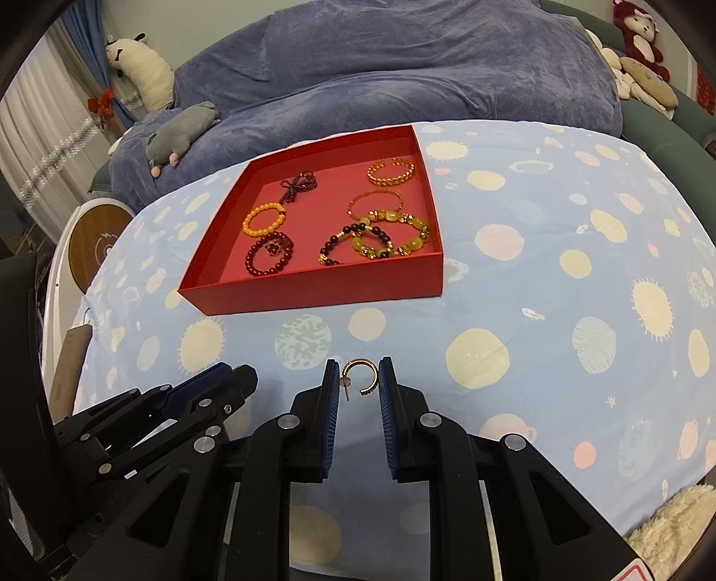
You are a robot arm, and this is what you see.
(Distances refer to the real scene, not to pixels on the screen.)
The straight-line distance between point (276, 429) and point (158, 384) is twenty-six centimetres.
The straight-line distance between point (269, 417) and point (180, 259) is twenty-nine centimetres.
The straight-line distance between point (582, 267) and point (330, 150) is thirty-four centimetres.
The range from the camera to point (582, 267) is nineteen centimetres.
Between point (276, 429) and point (269, 417), the one closer to the camera is point (276, 429).
Point (348, 108) has a depth from the camera of seventy-three centimetres.
From where the picture was taken, point (180, 259) is about thirty-five centimetres away.
Looking at point (158, 384) and point (330, 150), the camera sits closer to point (158, 384).
